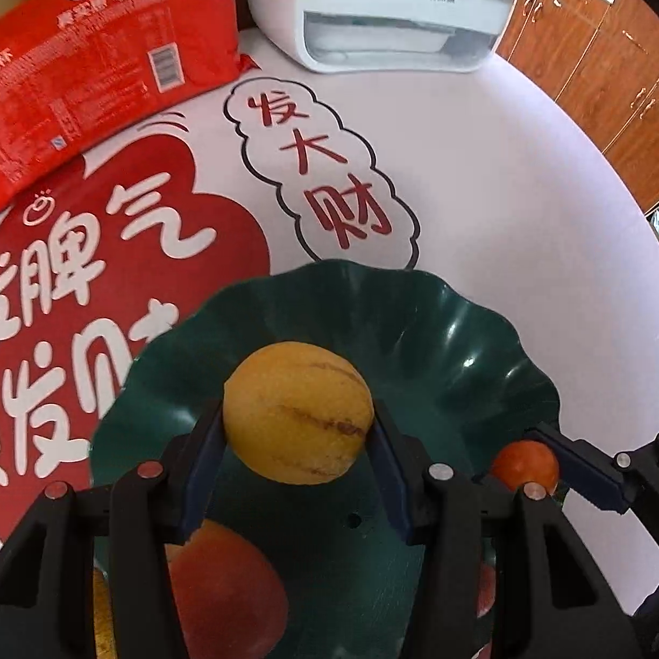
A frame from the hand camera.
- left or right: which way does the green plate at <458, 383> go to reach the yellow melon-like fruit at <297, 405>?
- Left.
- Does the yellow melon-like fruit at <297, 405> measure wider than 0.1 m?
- Nope.
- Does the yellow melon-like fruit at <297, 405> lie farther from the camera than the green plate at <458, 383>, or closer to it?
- Closer.
